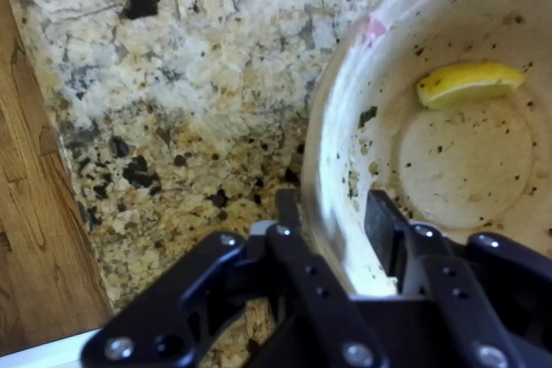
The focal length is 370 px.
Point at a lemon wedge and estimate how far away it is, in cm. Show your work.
Location: (469, 84)
Opposite edges: (418, 94), (517, 70)
Size in the image = √((517 − 418)² + (94 − 70)²) = 102 px
Real size ≈ 5.6 cm
Depth = focal length × real size ÷ size in the image = 370 × 5.6 ÷ 102 = 20.3 cm
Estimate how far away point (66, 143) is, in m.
0.224
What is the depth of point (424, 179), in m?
0.224
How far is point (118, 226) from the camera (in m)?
0.230
